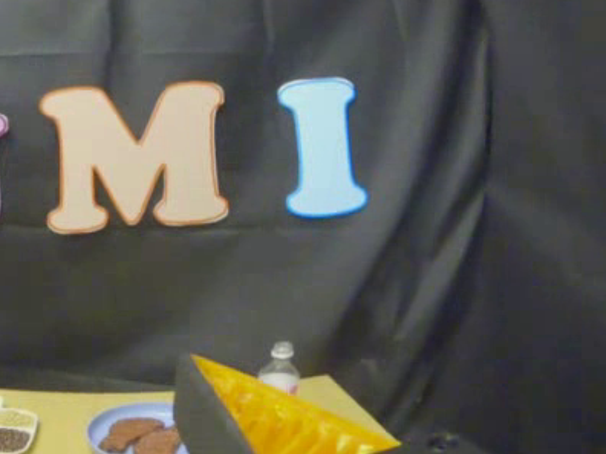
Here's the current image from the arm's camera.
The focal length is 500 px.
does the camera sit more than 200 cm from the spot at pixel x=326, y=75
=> no
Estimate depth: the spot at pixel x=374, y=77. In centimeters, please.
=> It's 105.3 cm away.
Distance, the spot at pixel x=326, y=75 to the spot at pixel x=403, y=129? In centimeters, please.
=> Straight line: 20.9 cm.
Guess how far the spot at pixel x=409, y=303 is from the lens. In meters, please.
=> About 1.115 m from the camera.
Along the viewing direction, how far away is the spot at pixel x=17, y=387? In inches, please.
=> Estimated at 34.6 in.
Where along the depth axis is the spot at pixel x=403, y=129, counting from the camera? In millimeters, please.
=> Estimated at 1063 mm.
